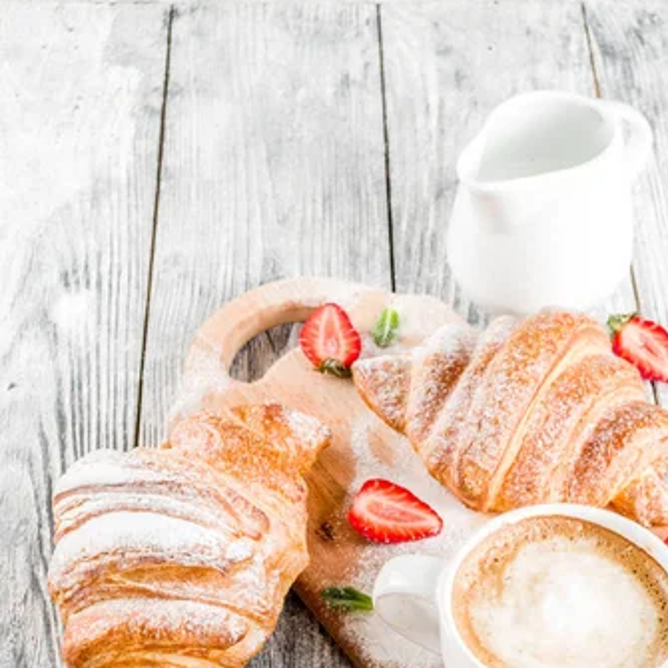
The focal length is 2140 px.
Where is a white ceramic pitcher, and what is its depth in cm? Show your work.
Position in the image: (547, 202)
Endpoints: (497, 310), (595, 98)
Span in pixels = √((595 − 497)² + (310 − 98)²) = 234 px
Actual span ≈ 9.9 cm
Depth = focal length × actual span / span in pixels = 2140 × 9.9 / 234 = 90.5 cm
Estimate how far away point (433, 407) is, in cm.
85.2
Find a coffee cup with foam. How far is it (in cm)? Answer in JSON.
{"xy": [553, 629], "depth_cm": 76.3}
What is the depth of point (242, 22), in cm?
113.4
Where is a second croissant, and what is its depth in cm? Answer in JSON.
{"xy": [533, 417], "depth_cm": 83.2}
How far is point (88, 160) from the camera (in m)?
1.056
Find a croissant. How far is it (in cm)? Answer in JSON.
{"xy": [178, 561], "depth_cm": 77.6}
